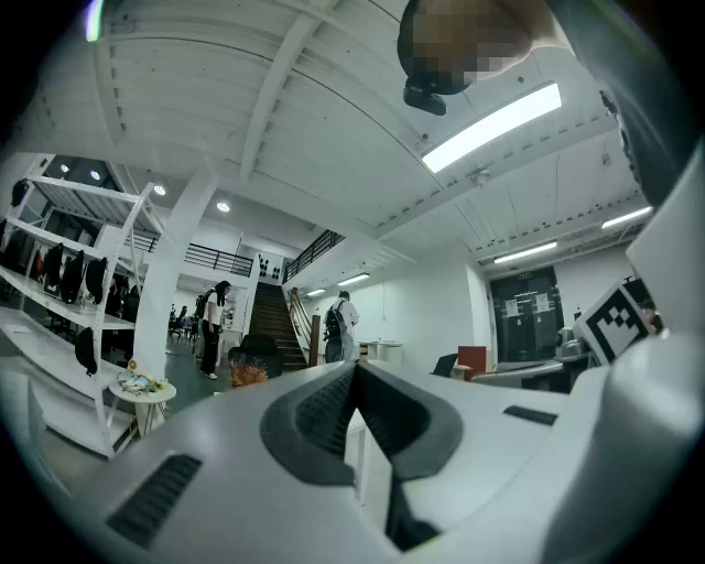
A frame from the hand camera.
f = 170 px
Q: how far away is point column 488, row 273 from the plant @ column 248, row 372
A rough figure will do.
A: As the crow flies, the plant @ column 248, row 372 to point column 488, row 273 is 5.3 meters.
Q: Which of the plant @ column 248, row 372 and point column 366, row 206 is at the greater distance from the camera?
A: Between the plant @ column 248, row 372 and point column 366, row 206, the greater distance from the camera belongs to point column 366, row 206.
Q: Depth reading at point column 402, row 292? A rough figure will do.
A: The photo places point column 402, row 292 at a depth of 3.5 meters.
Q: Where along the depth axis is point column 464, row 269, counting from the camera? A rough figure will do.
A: The distance between the camera and point column 464, row 269 comes out to 2.5 meters.
